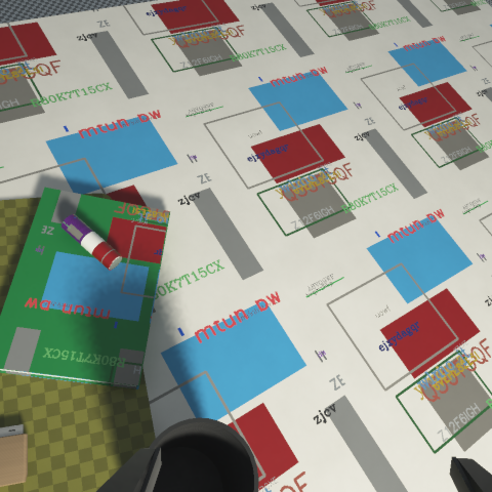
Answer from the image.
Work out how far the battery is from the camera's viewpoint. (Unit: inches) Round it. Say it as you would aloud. nineteen inches
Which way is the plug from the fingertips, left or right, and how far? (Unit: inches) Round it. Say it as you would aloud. left nine inches
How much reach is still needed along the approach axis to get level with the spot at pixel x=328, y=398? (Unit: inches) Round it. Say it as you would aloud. fourteen inches
